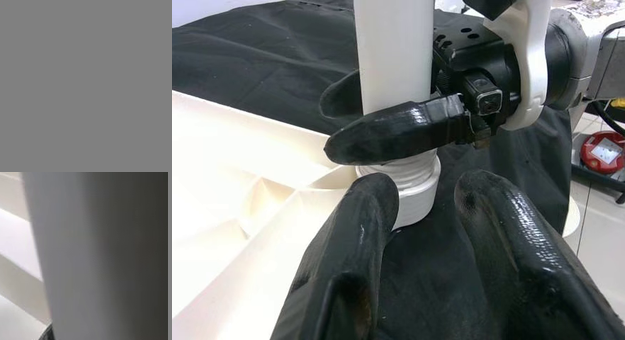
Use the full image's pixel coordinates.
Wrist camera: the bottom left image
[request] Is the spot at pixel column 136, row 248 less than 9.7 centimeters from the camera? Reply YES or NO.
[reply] YES
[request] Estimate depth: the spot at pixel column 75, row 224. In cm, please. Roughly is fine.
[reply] 6 centimeters
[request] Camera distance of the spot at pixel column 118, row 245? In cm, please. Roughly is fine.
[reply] 5 centimeters
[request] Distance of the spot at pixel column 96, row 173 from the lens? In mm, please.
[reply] 51 millimeters
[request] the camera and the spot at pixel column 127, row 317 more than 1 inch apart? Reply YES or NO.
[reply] YES
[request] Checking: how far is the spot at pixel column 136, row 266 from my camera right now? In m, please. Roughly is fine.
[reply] 0.05 meters
